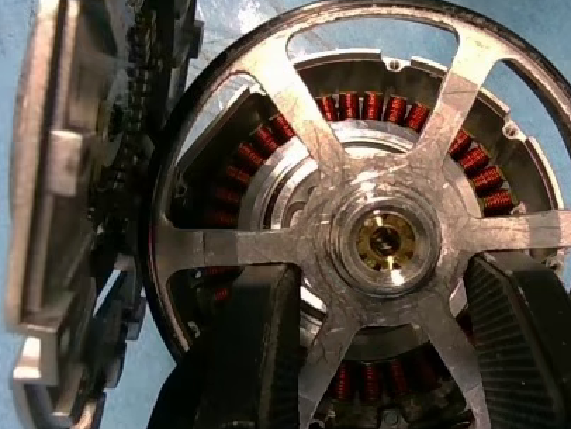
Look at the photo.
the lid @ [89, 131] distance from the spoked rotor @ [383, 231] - 4.6 cm
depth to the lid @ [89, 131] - 6.2 cm
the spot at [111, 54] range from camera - 6.6 cm
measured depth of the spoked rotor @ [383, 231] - 8.6 cm
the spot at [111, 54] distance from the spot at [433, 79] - 6.3 cm
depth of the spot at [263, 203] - 10.7 cm
